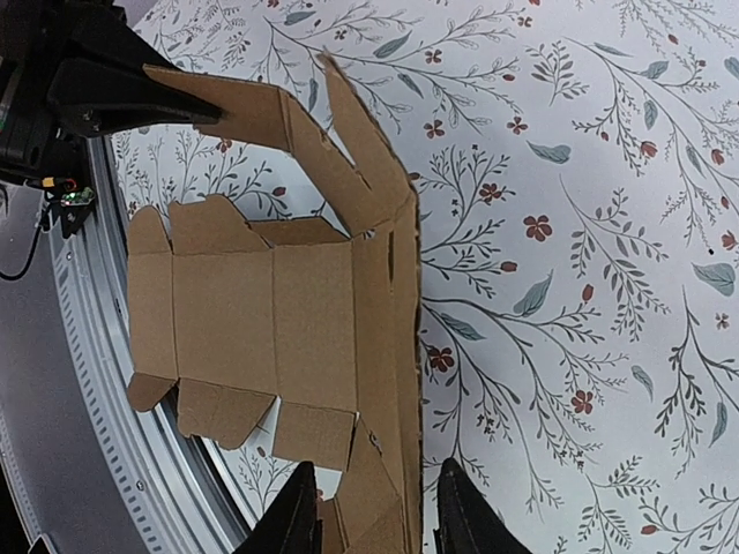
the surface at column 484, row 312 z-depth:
22 cm
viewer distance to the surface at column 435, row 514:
21 cm
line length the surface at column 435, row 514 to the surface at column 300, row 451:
10 cm
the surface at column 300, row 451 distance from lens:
24 cm
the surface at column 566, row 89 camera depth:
22 cm
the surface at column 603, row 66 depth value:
21 cm
